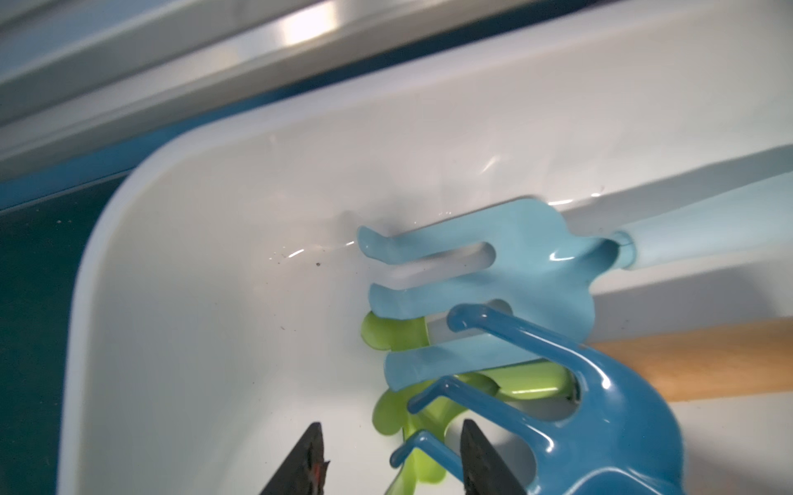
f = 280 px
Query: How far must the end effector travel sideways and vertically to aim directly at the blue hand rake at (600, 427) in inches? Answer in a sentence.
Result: Move 2.8 inches right and 0.1 inches down.
